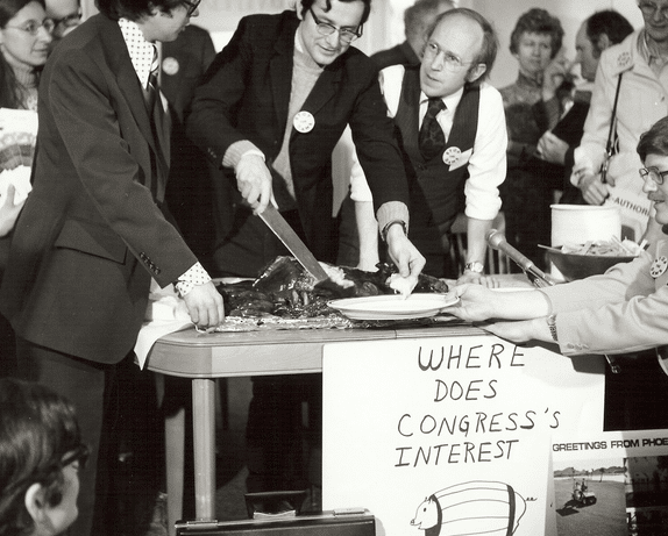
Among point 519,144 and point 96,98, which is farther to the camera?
point 519,144

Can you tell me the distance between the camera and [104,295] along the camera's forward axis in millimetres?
2306

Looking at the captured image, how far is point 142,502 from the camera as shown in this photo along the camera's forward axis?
354 centimetres

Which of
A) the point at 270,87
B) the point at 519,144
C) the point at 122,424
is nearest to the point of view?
the point at 270,87

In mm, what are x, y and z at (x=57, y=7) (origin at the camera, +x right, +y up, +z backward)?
(-1015, 957, -3686)

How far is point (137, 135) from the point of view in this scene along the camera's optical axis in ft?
7.51

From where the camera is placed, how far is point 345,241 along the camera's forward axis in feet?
11.4

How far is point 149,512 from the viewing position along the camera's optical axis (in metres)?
3.45

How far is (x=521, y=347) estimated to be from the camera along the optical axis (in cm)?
242

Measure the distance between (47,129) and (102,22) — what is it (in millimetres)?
275

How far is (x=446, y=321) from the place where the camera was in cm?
249

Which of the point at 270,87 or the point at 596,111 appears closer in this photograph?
the point at 270,87

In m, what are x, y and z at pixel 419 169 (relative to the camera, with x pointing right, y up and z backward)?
(0.28, 0.32, -3.26)

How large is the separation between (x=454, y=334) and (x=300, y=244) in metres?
0.46

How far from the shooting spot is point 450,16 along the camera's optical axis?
10.2 ft

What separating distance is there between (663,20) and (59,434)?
3185 mm

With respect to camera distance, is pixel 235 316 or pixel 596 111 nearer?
pixel 235 316

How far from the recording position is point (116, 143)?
2.19 meters

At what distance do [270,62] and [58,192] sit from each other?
94cm

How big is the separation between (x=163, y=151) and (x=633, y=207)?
6.52 ft

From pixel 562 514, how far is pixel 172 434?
1.13m

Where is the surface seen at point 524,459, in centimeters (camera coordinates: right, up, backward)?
(46, -47, -245)

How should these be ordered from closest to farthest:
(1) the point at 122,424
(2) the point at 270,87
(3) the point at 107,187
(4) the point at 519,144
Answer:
(3) the point at 107,187 → (2) the point at 270,87 → (1) the point at 122,424 → (4) the point at 519,144
